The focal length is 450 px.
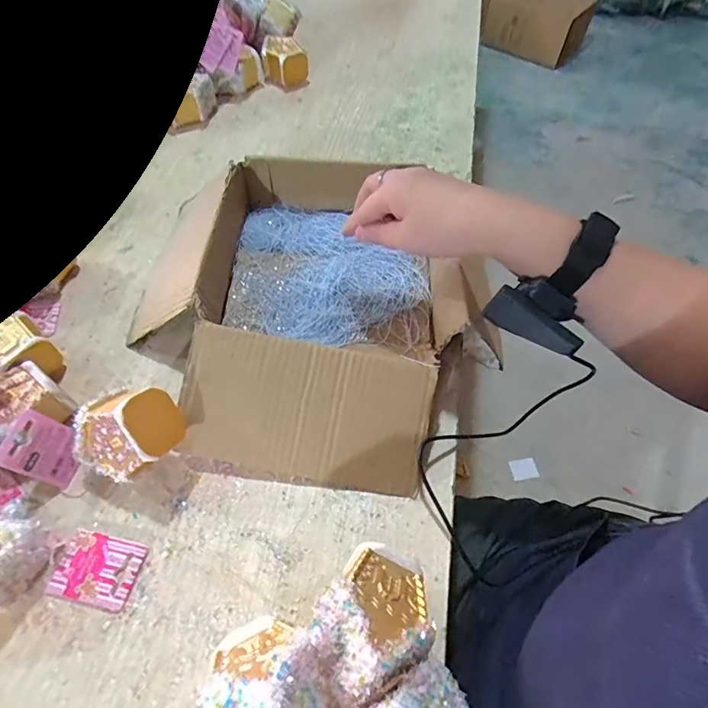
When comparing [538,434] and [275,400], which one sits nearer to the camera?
[275,400]

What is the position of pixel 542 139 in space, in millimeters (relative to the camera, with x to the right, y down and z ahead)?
(760, -862, 1810)

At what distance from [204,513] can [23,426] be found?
159mm

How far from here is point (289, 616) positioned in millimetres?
323

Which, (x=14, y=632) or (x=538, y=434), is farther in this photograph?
(x=538, y=434)

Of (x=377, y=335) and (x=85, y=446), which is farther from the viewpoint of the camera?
(x=377, y=335)

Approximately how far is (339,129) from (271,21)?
0.239m

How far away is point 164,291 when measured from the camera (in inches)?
18.70

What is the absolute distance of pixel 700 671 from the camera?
0.490ft

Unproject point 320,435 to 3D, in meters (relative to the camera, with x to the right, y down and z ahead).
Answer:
(-0.029, 0.068, 0.378)

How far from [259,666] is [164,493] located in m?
0.170

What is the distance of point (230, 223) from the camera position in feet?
1.618

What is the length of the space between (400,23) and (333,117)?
0.308 meters

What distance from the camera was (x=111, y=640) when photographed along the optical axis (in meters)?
0.314

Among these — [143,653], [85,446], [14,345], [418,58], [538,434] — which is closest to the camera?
[143,653]

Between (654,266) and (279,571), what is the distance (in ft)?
1.153

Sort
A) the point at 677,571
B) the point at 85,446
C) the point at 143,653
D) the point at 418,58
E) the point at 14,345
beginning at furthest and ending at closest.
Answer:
the point at 418,58, the point at 14,345, the point at 85,446, the point at 143,653, the point at 677,571

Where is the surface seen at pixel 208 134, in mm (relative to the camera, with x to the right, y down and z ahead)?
(-214, -323, 662)

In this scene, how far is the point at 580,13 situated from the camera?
1.842 m

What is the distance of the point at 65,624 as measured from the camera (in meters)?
0.319

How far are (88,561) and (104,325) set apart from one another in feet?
0.760

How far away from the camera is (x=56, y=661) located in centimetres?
30.7

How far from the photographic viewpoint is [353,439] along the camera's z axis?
0.377 m
